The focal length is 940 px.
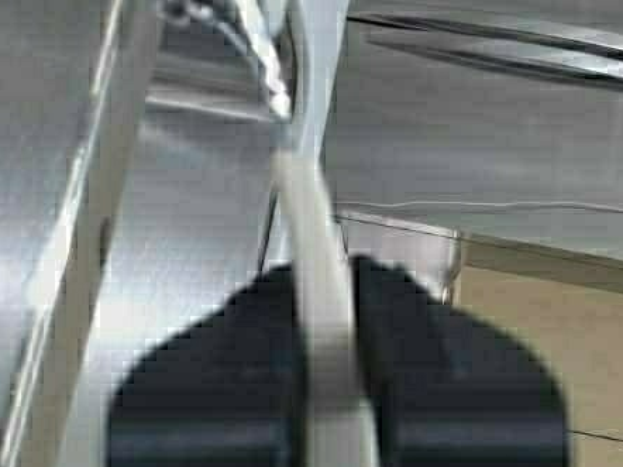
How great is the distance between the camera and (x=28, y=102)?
344 mm

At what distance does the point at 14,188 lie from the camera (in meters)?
0.339

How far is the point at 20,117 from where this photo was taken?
13.50 inches

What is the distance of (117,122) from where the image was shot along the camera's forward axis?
1.204 feet

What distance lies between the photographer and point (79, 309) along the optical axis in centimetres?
36.3

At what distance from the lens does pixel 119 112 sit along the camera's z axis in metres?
0.365

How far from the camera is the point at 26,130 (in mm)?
342

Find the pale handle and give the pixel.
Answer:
[320, 208]
